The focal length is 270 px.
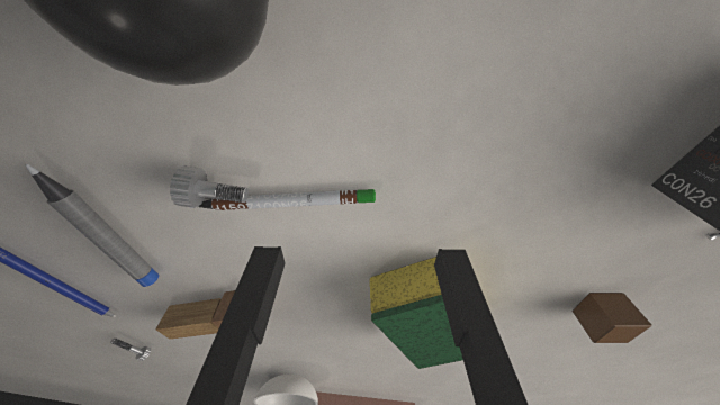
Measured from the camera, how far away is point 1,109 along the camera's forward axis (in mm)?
140

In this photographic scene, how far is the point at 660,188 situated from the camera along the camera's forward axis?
0.557 feet

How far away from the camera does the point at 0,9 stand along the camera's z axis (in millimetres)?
113

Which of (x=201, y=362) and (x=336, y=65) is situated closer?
(x=336, y=65)

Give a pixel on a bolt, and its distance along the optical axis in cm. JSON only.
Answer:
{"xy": [195, 188], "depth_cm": 15.4}

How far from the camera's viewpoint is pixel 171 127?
0.483 ft

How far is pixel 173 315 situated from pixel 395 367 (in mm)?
279

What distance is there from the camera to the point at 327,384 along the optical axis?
15.86 inches

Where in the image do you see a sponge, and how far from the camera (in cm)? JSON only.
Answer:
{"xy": [414, 314], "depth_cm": 19.8}

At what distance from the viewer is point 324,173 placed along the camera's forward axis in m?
0.17

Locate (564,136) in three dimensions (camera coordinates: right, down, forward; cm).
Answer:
(11.8, -3.8, 15.3)

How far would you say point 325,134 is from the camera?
15.1cm

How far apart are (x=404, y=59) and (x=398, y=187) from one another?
2.97 inches

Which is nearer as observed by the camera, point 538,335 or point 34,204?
point 34,204

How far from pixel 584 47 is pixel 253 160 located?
180mm

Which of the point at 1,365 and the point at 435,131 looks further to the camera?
the point at 1,365

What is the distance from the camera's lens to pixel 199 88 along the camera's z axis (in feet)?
0.44

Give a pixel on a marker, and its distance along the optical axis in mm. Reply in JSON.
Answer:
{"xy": [95, 227], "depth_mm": 180}

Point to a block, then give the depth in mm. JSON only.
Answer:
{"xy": [189, 320], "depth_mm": 241}

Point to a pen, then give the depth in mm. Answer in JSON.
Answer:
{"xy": [294, 199], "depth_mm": 170}

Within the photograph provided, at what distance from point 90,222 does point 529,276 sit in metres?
0.34

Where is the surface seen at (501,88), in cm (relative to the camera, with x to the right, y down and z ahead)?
(7.2, -5.9, 13.6)

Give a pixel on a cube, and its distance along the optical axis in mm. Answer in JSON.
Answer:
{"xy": [610, 317], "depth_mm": 235}
